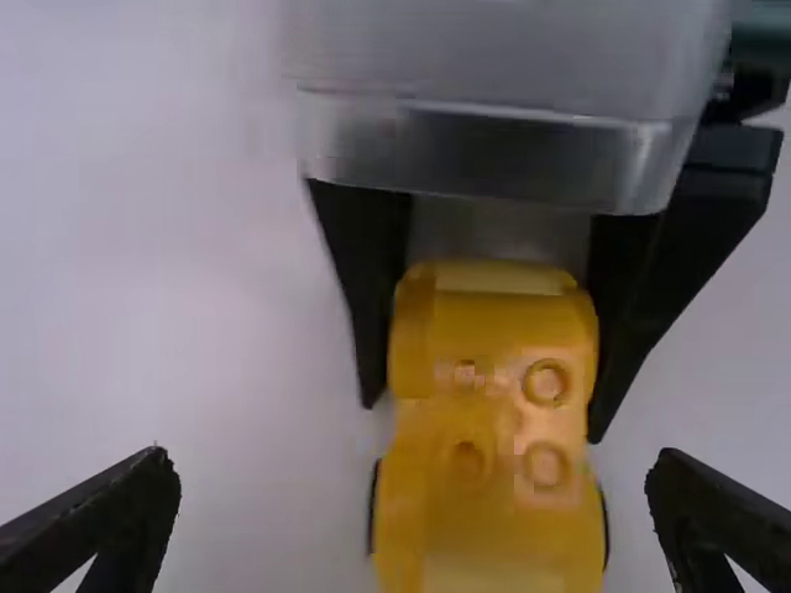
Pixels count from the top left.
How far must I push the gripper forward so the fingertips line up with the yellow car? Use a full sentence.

The axial distance from the jaws to the yellow car is 23 mm.

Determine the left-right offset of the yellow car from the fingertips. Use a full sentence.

Compared with the fingertips, the yellow car sits off to the side by 22 mm right.

